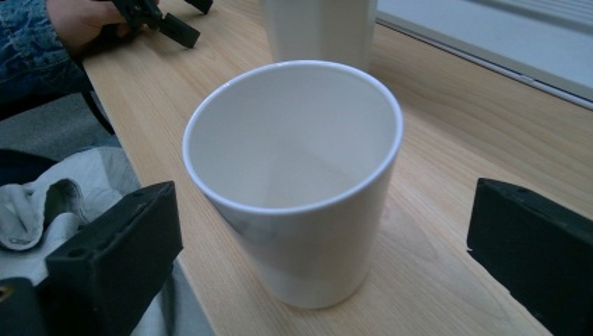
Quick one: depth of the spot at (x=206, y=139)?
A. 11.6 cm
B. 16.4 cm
A. 11.6 cm

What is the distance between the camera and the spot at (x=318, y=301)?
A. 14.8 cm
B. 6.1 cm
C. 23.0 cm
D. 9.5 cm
A. 14.8 cm

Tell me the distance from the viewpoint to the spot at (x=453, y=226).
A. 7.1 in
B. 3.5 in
A. 7.1 in

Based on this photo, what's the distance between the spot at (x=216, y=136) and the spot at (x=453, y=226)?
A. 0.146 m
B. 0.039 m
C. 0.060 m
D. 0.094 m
A. 0.146 m

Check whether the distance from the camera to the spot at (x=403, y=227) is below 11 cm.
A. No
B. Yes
A. No

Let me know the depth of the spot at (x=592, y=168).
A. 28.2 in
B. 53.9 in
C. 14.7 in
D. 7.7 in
D. 7.7 in

